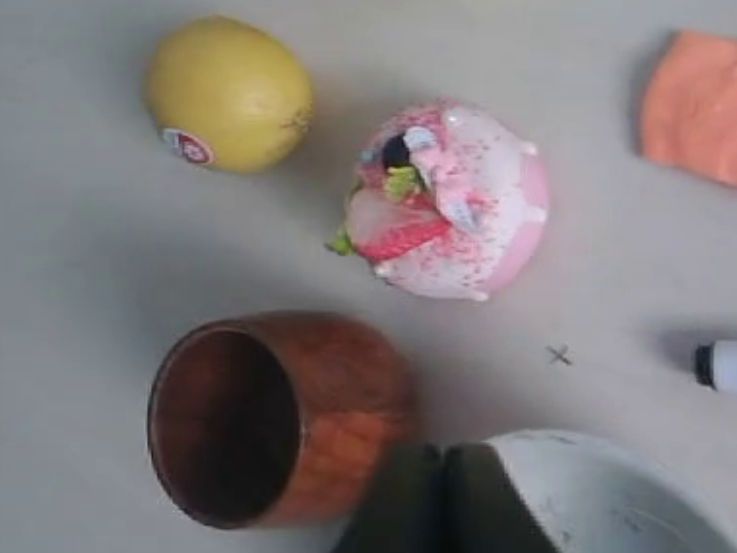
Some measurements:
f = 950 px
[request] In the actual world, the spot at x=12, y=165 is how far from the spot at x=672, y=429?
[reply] 13.8 in
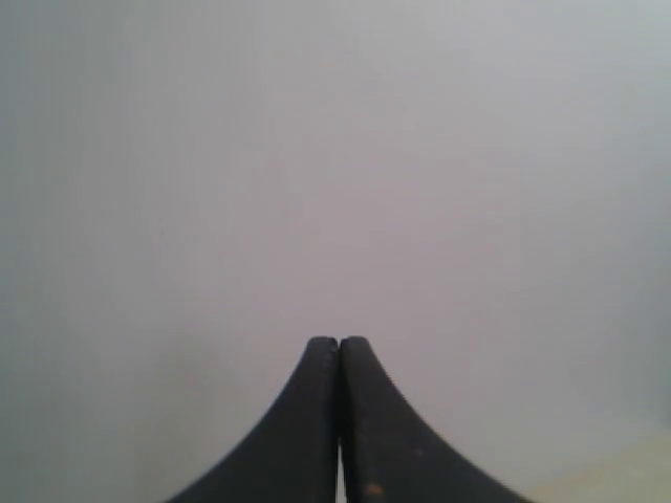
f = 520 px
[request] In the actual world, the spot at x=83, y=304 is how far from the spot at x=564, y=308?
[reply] 25.3 in
